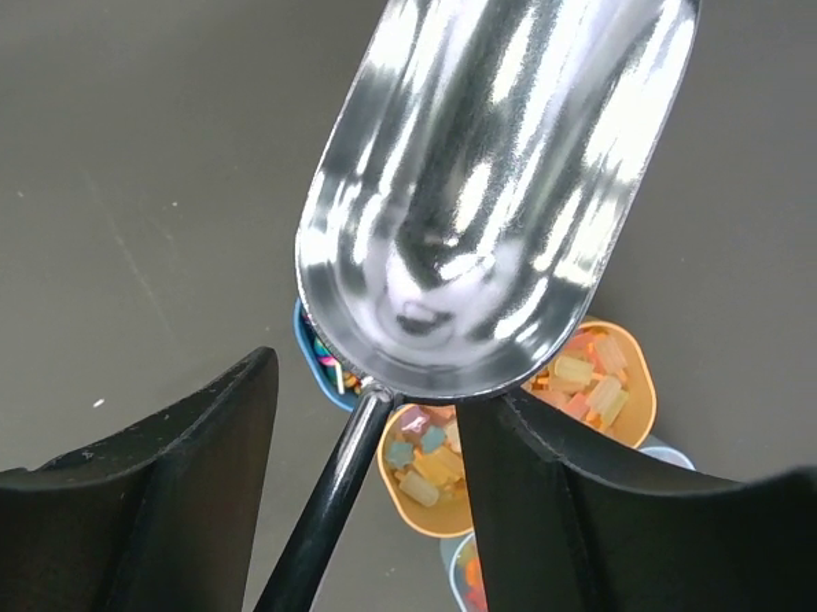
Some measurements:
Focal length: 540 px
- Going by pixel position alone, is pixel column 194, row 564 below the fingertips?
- Yes.
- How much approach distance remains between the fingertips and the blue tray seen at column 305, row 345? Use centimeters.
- 10.8 cm ahead.
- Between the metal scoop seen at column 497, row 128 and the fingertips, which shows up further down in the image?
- In the image, the fingertips appear further down.
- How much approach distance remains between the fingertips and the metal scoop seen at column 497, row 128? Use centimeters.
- 0.9 cm ahead.
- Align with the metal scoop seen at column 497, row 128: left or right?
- Confirmed: right.
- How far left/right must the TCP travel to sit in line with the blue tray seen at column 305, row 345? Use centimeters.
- Best guess: 4.1 cm to the left.
